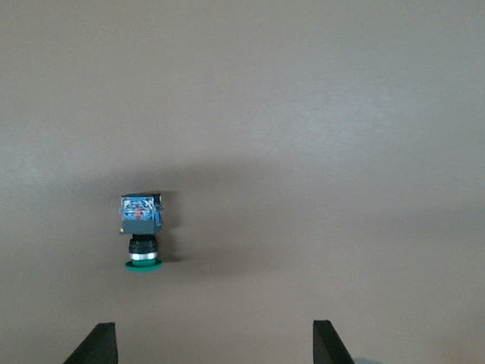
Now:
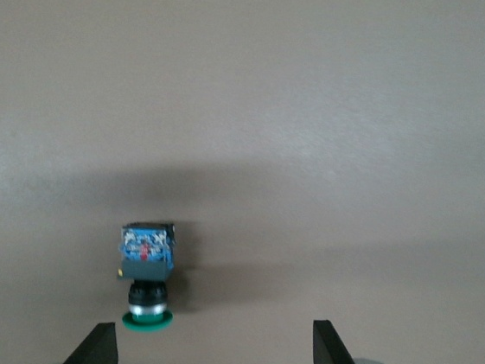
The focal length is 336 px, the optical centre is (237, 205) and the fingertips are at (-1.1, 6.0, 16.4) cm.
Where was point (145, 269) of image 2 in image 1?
[139, 226]
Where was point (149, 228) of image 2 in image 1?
[140, 196]
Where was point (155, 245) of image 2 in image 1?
[146, 208]
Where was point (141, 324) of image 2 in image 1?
[139, 266]
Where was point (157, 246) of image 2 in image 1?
[147, 209]
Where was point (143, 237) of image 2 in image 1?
[136, 202]
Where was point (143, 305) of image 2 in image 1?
[139, 253]
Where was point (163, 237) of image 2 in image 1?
[151, 202]
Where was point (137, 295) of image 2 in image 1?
[134, 245]
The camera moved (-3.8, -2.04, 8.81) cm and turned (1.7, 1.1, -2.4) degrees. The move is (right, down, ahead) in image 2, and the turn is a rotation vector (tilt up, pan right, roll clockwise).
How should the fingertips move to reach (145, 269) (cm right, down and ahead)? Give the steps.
Same point in image 1: (139, 226)
Lens distortion: small
Without the rotation = (139, 226) rotated by (-1.7, -1.1, 2.4) degrees = (131, 232)
Shift in y = 232 - 269 = -37 px
Pixels from centre = 232 - 205 = 27 px
Depth = (focal length * move down - pixels from centre * move ahead) / shift = (336 * (-2.04) - 27 * 8.81) / (-37) = (-685.44 - 237.87) / (-37) = -923.31 / (-37) = 25.0 cm
Right of the camera = (x - centre x) * depth / focal length = (145 - 237) * 25.0 / 336 = -6.8 cm
Down from the camera = (y - centre y) * depth / focal length = (269 - 205) * 25.0 / 336 = 4.8 cm
Offset = (right, down, depth) - fingertips = (-6.8, 4.8, 25.0) - (-1.1, 6.0, 16.4) = (-5.7, -1.2, 8.6) cm
Would the fingertips close on that exact spot? no
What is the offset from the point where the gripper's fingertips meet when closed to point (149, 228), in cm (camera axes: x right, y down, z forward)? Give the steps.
Same point in image 1: (140, 196)
Lens distortion: small
Without the rotation = (140, 196) rotated by (-1.7, -1.1, 2.4) degrees = (133, 202)
Shift in y = 202 - 228 = -26 px
Pixels from centre = 202 - 205 = -3 px
Depth = (focal length * move down - pixels from centre * move ahead) / shift = (336 * (-2.04) - (-3) * 8.81) / (-26) = (-685.44 - (-26.43)) / (-26) = -659.01 / (-26) = 25.3 cm
Right of the camera = (x - centre x) * depth / focal length = (149 - 237) * 25.3 / 336 = -6.6 cm
Down from the camera = (y - centre y) * depth / focal length = (228 - 205) * 25.3 / 336 = 1.7 cm
Offset = (right, down, depth) - fingertips = (-6.6, 1.7, 25.3) - (-1.1, 6.0, 16.4) = (-5.5, -4.3, 8.9) cm
Would the fingertips close on that exact spot? no
